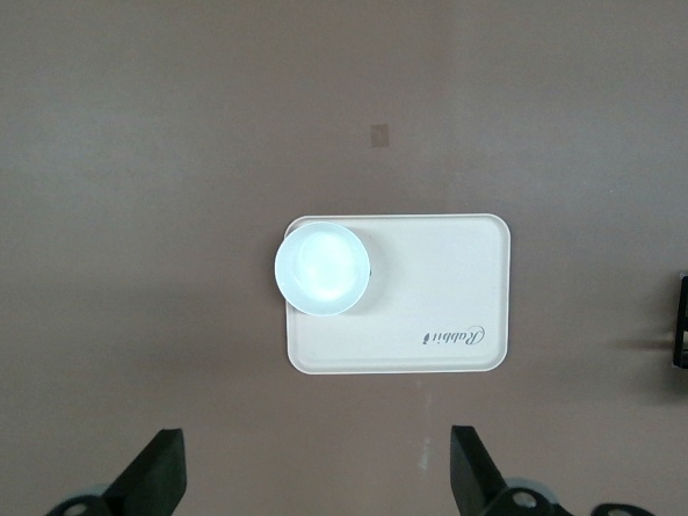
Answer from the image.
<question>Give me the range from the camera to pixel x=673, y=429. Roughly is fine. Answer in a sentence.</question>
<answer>Pixel x=673, y=429 appears at a camera distance of 0.64 metres.</answer>
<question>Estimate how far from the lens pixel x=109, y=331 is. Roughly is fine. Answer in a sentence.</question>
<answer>The distance from the camera to pixel x=109, y=331 is 0.63 metres.</answer>
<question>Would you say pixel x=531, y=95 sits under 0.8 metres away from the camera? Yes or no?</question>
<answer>Yes</answer>
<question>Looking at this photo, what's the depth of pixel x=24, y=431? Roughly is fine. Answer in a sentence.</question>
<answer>Pixel x=24, y=431 is at a depth of 0.64 metres.</answer>
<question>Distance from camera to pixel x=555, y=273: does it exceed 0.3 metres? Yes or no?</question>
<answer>Yes</answer>
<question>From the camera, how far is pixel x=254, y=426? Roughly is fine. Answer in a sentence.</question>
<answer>The estimated depth of pixel x=254, y=426 from the camera is 0.64 metres.</answer>
